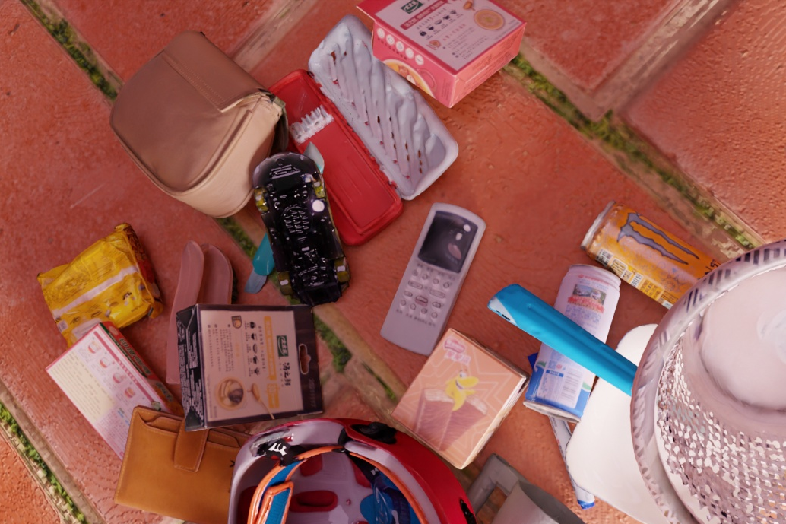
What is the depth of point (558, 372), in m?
0.60
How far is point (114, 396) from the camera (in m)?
0.70
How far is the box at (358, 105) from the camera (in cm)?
71.4
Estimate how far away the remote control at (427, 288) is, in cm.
68.7
